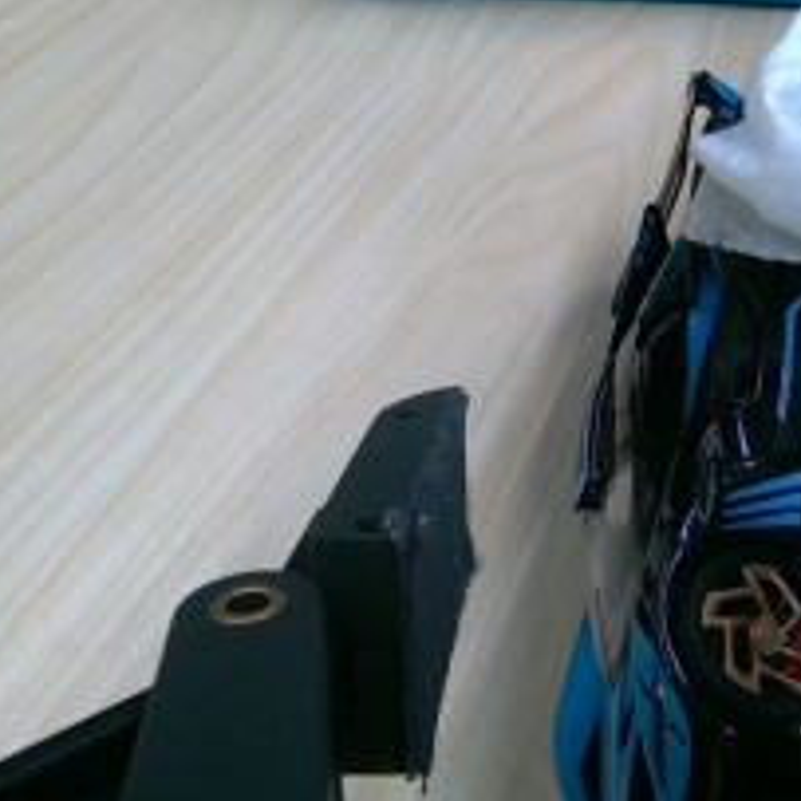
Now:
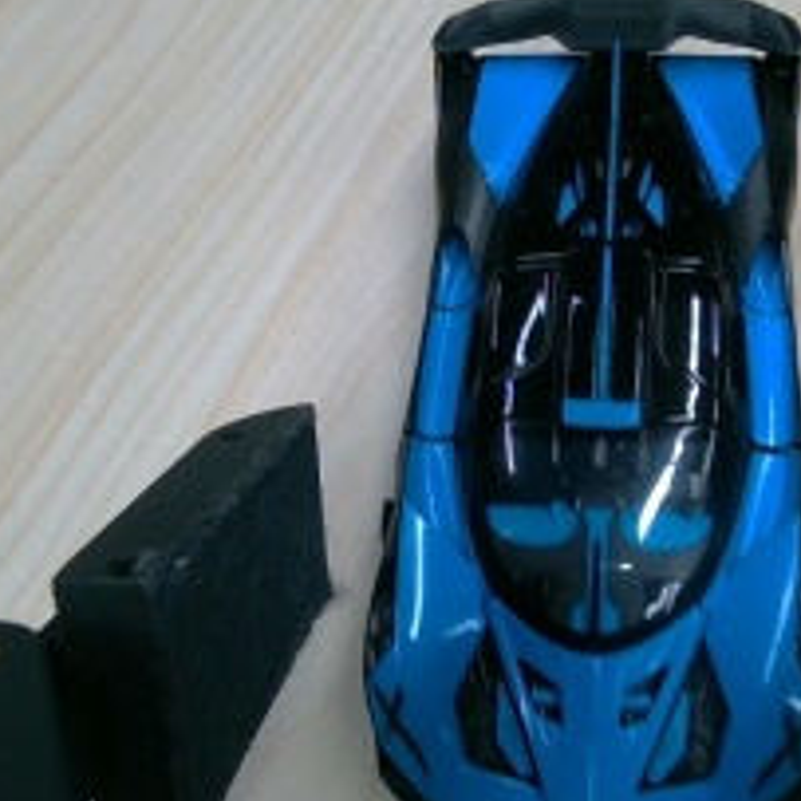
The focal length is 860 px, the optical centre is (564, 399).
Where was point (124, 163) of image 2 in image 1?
[52, 266]
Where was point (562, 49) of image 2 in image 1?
moved
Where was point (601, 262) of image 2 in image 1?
moved
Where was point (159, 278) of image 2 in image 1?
[74, 372]
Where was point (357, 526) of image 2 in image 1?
hidden
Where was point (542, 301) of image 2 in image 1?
moved
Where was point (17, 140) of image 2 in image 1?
out of view
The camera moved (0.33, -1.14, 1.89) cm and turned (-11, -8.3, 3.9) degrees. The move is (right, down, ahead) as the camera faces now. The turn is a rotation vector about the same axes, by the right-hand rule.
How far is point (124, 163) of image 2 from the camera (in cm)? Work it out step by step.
Same point in image 1: (52, 266)
Lens distortion: small
Without the rotation = (52, 266) rotated by (11, 8.3, -3.9) degrees = (178, 137)
Parallax in x = 178 - 124 = 54 px
Pixels from centre = 178 - 564 = -386 px
Depth = (focal length * move right - pixels from centre * move ahead) / parallax = (860 * 0.33 - (-386) * 1.89) / 54 = (283.8 - (-729.54)) / 54 = 1013.34 / 54 = 18.8 cm
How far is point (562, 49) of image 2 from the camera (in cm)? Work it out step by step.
Same point in image 1: it moved, so can't triangulate
Depth by eye ≈ 15.7 cm
